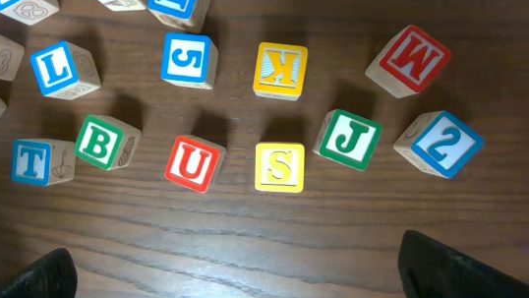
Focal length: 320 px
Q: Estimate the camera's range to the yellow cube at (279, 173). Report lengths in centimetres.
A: 19.9
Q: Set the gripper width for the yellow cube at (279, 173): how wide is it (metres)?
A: 0.030
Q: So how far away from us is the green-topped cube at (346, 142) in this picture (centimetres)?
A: 19.2
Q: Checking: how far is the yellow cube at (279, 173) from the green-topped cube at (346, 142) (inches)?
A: 1.7
